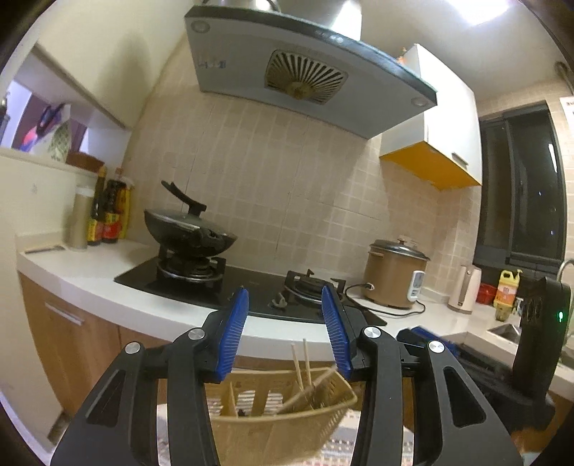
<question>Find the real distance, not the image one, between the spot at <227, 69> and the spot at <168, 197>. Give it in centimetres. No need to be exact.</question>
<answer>about 60 cm</answer>
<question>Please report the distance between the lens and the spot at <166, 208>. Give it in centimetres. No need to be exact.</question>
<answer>about 86 cm</answer>
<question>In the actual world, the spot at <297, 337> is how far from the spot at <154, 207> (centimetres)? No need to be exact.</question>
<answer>about 82 cm</answer>
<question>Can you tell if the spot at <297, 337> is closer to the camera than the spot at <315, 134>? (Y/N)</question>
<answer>Y</answer>
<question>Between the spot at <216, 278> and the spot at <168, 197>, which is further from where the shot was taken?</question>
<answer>the spot at <168, 197></answer>
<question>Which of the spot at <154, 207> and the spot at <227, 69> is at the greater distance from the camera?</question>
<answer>the spot at <154, 207></answer>
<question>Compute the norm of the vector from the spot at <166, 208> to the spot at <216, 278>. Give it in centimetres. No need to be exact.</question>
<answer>about 47 cm</answer>
